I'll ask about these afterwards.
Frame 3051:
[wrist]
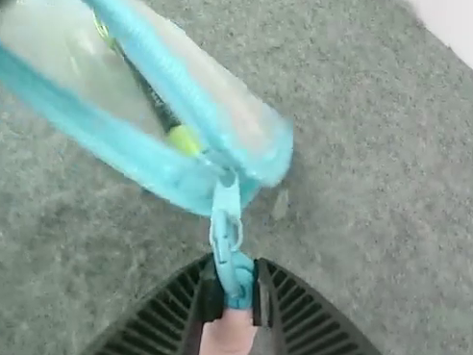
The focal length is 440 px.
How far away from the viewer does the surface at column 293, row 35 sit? 36.7 cm.
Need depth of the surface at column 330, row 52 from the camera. 36.7 cm.
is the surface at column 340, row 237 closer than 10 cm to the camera No.
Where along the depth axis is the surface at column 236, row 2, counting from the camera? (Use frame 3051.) 37.3 cm.
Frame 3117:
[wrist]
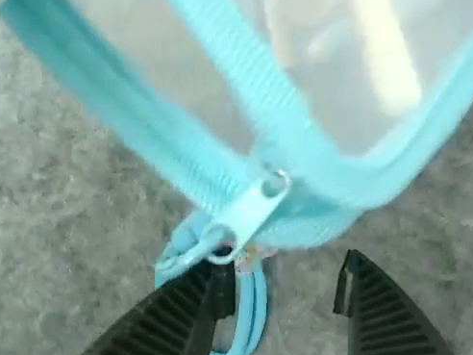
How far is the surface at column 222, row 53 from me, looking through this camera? 9.5 cm.
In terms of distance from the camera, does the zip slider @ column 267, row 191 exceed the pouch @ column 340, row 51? No.
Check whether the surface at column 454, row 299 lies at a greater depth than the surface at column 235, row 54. Yes.
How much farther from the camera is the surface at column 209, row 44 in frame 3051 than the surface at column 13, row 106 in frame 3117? 12.1 cm.
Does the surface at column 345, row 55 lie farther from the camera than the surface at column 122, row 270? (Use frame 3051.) Yes.
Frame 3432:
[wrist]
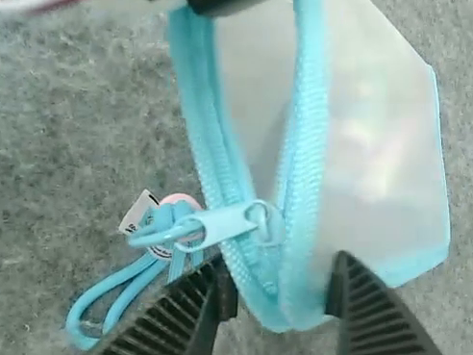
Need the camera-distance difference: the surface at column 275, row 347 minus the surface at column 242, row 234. 10.4 cm.
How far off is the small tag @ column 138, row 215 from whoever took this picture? 22.3 cm.
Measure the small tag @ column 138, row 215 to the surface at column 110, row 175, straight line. 2.5 cm.
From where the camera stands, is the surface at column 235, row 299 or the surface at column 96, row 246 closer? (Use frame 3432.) The surface at column 235, row 299.
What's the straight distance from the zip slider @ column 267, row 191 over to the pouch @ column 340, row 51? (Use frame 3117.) 15.5 cm.
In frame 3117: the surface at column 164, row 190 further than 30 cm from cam No.
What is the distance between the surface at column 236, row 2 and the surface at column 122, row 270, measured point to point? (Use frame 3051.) 24.0 cm.
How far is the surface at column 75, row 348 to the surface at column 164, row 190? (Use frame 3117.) 8.2 cm.
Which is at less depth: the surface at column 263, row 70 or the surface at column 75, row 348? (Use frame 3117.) The surface at column 263, row 70.
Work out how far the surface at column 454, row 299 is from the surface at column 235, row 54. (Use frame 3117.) 15.7 cm.
